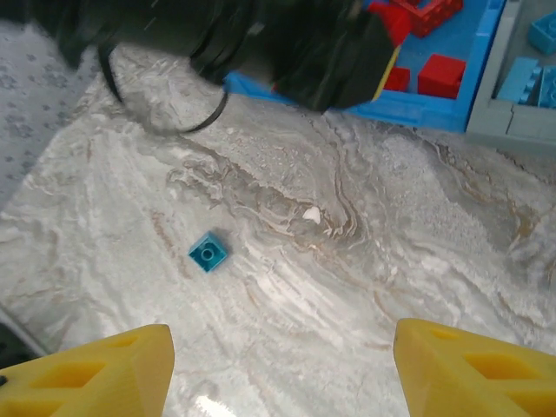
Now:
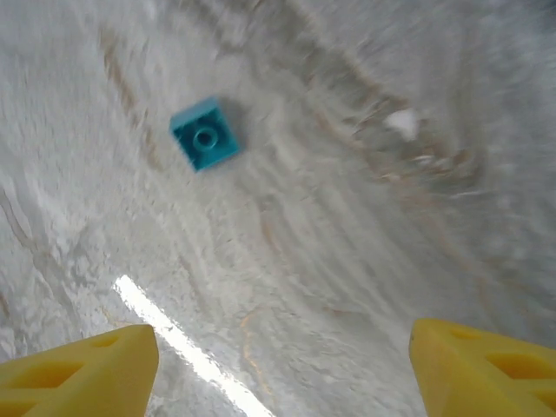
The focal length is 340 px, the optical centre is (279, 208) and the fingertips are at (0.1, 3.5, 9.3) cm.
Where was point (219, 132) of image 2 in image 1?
[213, 248]
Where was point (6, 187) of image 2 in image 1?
[113, 308]
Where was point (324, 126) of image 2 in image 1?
[270, 229]
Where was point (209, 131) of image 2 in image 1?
[209, 249]
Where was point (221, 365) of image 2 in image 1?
[238, 384]
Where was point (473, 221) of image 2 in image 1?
[363, 259]
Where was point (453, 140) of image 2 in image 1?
[341, 216]
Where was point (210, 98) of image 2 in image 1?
[208, 231]
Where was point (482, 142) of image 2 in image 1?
[358, 212]
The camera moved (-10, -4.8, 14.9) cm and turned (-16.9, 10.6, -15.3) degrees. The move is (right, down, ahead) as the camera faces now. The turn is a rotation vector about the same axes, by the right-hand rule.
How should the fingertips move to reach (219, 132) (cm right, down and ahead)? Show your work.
Same point in image 1: (213, 248)
Lens distortion: small
Corrected for the turn = (213, 248) rotated by (16.9, -10.6, 15.3) degrees = (148, 118)
Disparity in x = 148 - 219 = -71 px
Pixels from centre = 148 - 279 = -131 px
Depth = (focal length · move right - pixels from centre · move ahead) / disparity = (340 · (-10) - (-131) · 14.9) / (-71) = (-3400 - (-1951.9)) / (-71) = -1448.1 / (-71) = 20.4 cm
Right of the camera = (x - centre x) · depth / focal length = (219 - 279) · 20.4 / 340 = -3.6 cm
Down from the camera = (y - centre y) · depth / focal length = (132 - 208) · 20.4 / 340 = -4.6 cm
Offset = (right, down, depth) - fingertips = (-3.6, -4.6, 20.4) - (0.1, 3.5, 9.3) = (-3.7, -8.1, 11.1) cm
Between the fingers? no
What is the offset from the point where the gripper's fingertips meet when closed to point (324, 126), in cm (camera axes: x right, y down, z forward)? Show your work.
Same point in image 1: (270, 229)
Lens distortion: small
Corrected for the turn = (270, 229) rotated by (16.9, -10.6, 15.3) degrees = (214, 115)
Disparity in x = 214 - 324 = -110 px
Pixels from centre = 214 - 279 = -65 px
Depth = (focal length · move right - pixels from centre · move ahead) / disparity = (340 · (-10) - (-65) · 14.9) / (-110) = (-3400 - (-968.5)) / (-110) = -2431.5 / (-110) = 22.1 cm
Right of the camera = (x - centre x) · depth / focal length = (324 - 279) · 22.1 / 340 = 2.9 cm
Down from the camera = (y - centre y) · depth / focal length = (126 - 208) · 22.1 / 340 = -5.3 cm
Offset = (right, down, depth) - fingertips = (2.9, -5.3, 22.1) - (0.1, 3.5, 9.3) = (2.8, -8.8, 12.8) cm
Between the fingers? no
